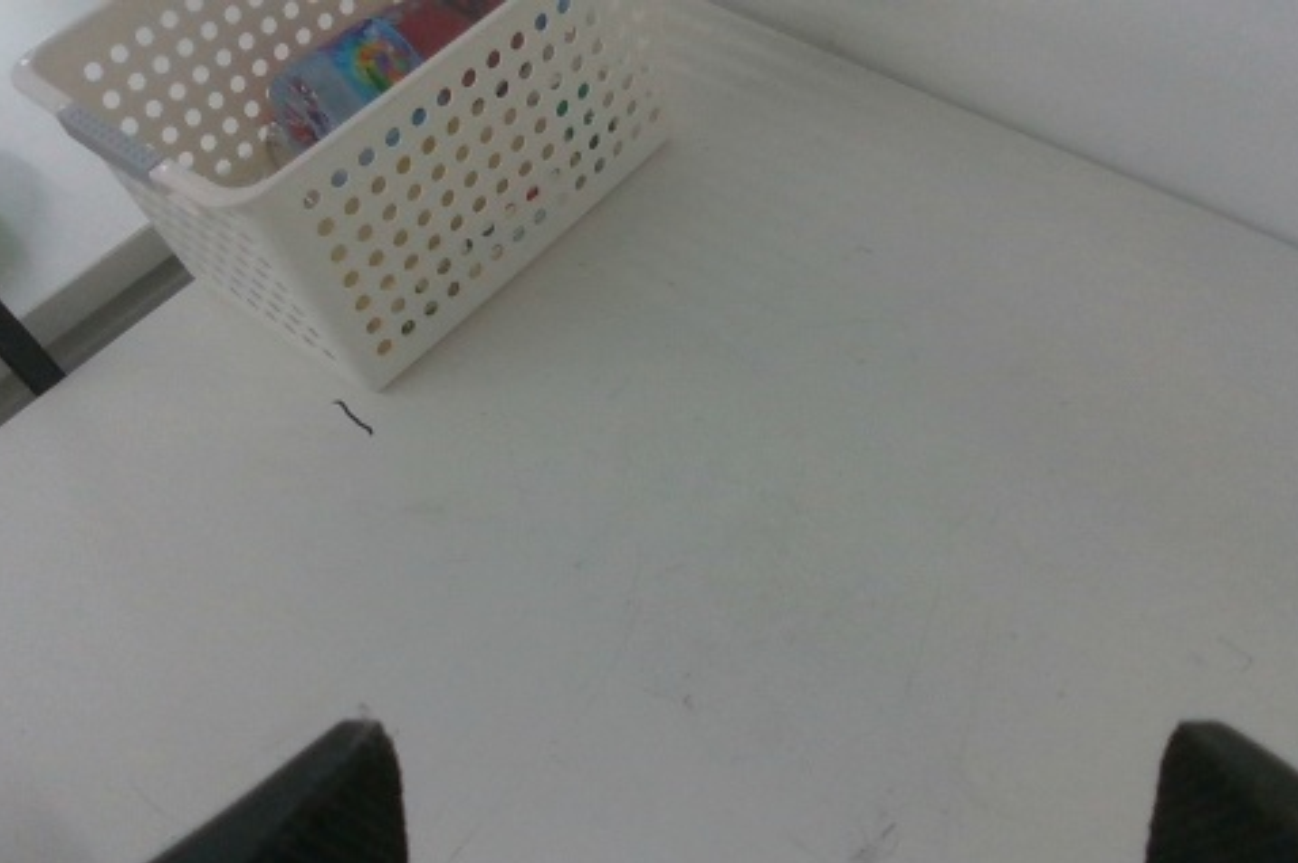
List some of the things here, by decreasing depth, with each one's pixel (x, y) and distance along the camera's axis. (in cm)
1. colorful snack package: [316, 93]; 65.1 cm
2. white plastic basket: [381, 237]; 54.5 cm

